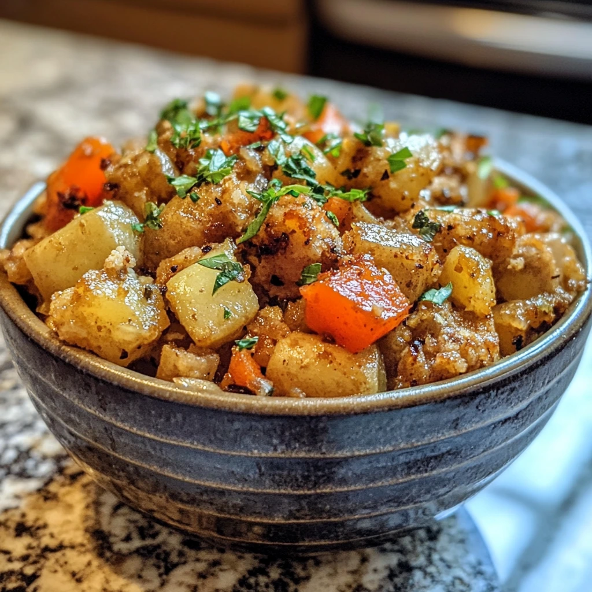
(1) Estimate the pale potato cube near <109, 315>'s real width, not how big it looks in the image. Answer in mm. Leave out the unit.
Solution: 31
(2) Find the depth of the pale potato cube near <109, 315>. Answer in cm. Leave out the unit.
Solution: 28.9
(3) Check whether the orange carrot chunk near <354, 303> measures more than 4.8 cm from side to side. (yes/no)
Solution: no
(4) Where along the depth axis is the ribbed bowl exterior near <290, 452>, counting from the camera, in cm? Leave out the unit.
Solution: 27.2
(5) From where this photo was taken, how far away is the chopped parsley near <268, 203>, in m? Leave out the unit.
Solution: 0.311
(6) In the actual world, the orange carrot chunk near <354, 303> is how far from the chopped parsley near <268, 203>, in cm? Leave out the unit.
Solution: 4.4
